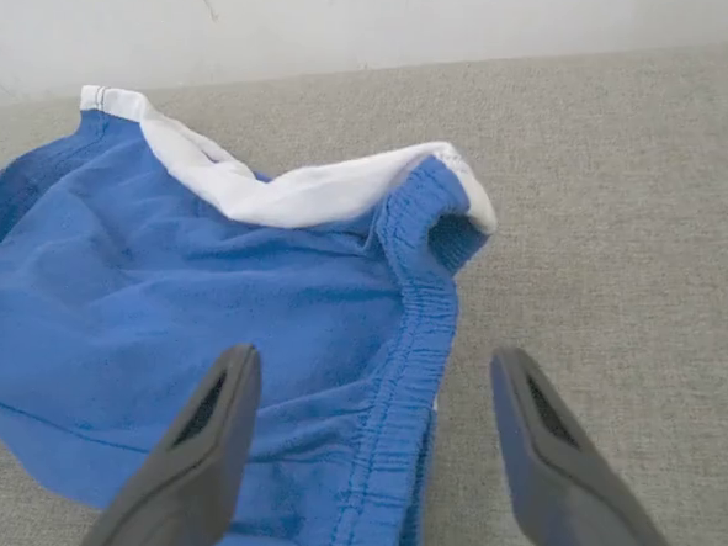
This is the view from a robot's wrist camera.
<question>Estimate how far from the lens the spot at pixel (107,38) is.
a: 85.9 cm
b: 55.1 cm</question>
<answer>b</answer>
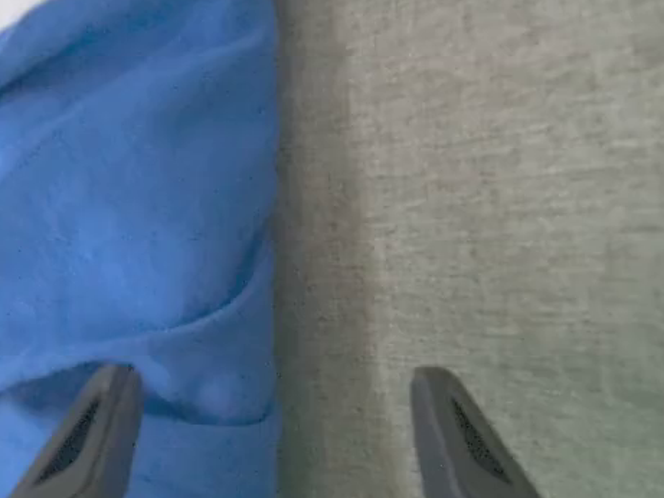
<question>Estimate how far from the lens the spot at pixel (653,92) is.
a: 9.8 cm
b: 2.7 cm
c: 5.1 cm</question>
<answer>a</answer>
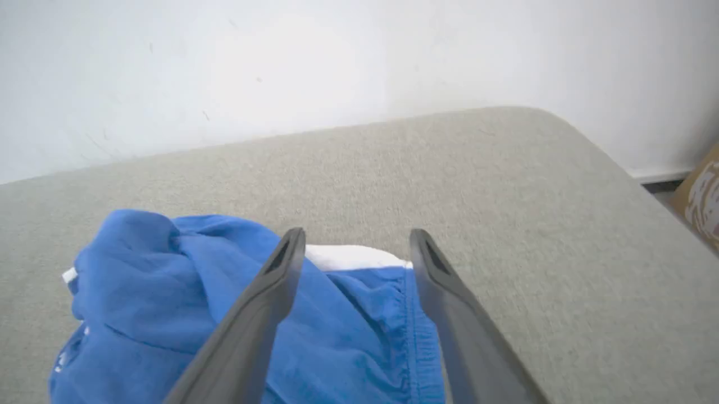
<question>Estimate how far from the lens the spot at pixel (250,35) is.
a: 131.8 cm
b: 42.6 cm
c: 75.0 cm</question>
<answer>b</answer>
